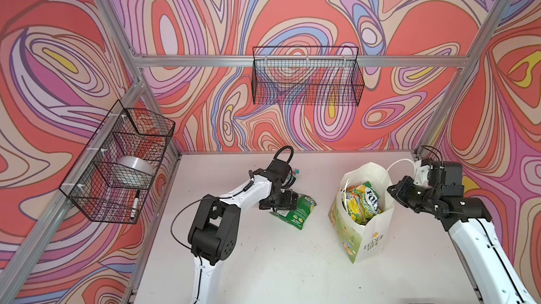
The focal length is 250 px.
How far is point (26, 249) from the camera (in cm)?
53.1
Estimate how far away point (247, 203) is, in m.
0.638
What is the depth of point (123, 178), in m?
0.738
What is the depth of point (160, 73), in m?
0.966
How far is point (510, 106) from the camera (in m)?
0.769
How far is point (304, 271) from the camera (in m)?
0.871
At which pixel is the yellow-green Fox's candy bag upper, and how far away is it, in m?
(361, 201), 0.829 m
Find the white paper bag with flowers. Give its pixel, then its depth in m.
(360, 242), 0.765 m
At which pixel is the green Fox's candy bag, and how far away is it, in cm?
(297, 217), 97.3 cm
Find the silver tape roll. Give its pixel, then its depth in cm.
(136, 164), 74.8 cm
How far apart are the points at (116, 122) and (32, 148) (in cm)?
25.0
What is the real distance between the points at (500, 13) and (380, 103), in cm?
44.5
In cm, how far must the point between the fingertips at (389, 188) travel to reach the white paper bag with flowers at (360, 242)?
18.9
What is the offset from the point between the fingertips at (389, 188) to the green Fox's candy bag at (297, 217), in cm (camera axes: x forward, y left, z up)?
18.3, 27.7, -11.8
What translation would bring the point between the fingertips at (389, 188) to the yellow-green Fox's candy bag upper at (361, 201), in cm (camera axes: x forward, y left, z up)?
3.9, 7.5, -4.4
